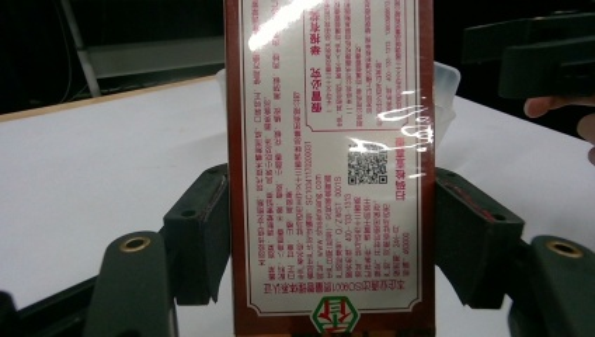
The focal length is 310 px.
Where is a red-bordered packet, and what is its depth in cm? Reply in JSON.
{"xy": [329, 68], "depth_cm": 7.7}
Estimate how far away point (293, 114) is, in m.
0.078
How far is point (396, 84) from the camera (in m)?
0.077
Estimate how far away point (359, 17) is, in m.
0.076
